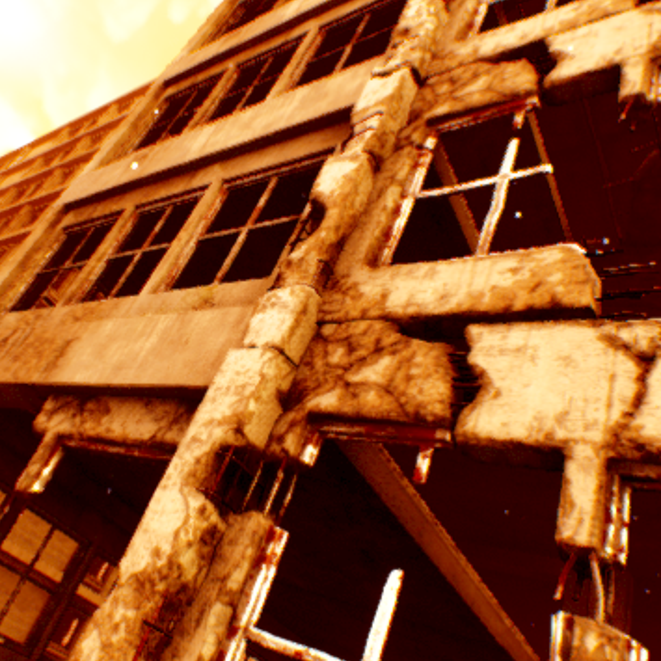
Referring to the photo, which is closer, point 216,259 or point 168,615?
point 168,615

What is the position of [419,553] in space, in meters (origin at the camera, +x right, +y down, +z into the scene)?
(0.73, 1.97, 5.45)

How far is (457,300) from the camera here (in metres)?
3.36

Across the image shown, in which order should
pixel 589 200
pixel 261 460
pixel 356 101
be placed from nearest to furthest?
pixel 261 460
pixel 356 101
pixel 589 200

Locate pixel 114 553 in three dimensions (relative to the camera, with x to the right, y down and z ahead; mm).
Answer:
(-3129, 3211, 8111)

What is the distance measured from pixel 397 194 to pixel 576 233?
10357 mm

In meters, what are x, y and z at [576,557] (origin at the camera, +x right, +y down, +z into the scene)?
(0.84, 0.81, 2.31)

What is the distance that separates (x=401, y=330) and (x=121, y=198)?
488cm

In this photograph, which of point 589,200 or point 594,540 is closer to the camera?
point 594,540

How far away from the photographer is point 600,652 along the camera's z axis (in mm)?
2047

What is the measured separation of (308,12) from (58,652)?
87.6 feet

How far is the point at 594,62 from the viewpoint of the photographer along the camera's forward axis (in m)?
4.29

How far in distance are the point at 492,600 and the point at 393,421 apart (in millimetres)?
4603

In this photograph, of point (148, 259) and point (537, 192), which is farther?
point (537, 192)

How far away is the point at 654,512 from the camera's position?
9647 millimetres

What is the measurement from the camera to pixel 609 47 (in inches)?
170

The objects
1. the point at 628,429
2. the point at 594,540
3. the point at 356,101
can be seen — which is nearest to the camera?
the point at 594,540

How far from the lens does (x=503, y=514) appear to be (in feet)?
37.2

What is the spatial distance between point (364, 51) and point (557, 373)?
6918 mm

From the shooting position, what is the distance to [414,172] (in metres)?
4.50

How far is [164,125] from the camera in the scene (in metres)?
8.49

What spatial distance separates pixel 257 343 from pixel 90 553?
5946 mm

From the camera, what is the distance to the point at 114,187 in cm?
708
